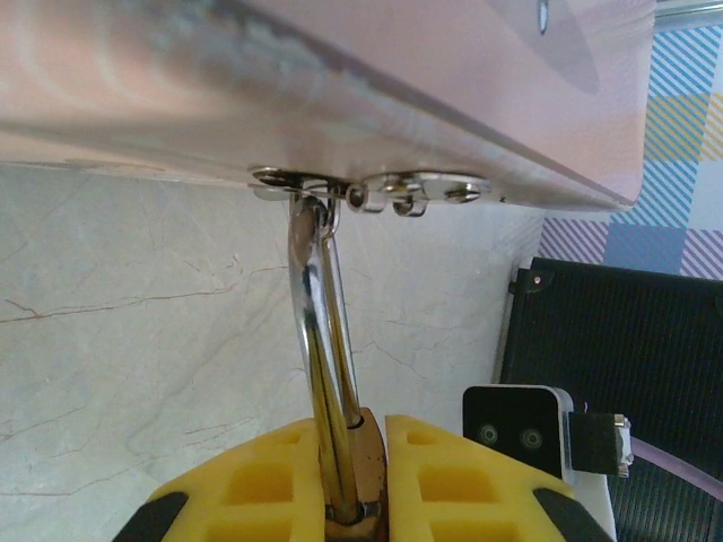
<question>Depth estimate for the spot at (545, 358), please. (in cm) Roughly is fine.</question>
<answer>45</answer>
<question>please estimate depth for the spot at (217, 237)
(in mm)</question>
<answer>147</answer>
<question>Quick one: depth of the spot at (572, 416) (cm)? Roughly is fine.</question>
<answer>18</answer>
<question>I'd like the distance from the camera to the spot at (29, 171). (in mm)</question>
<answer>100</answer>
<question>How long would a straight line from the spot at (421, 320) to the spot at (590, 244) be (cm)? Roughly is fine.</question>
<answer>43</answer>
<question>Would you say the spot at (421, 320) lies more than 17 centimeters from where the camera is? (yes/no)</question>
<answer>yes</answer>
